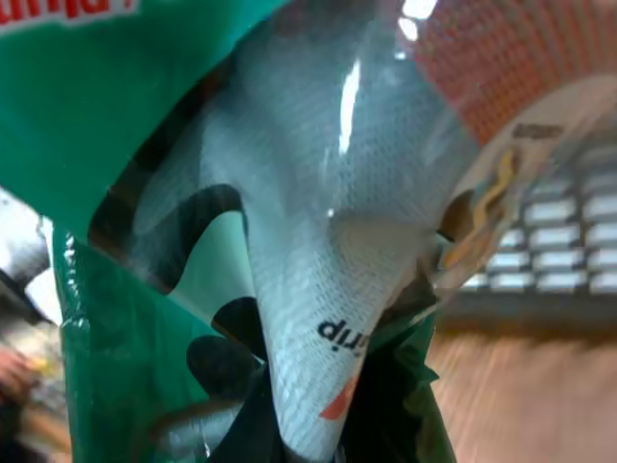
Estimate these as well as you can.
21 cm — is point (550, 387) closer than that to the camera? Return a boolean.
False
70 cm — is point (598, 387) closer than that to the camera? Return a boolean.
True
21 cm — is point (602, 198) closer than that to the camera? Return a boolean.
False
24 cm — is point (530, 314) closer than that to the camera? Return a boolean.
False
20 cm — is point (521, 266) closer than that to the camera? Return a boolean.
False
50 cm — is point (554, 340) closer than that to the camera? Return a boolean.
True
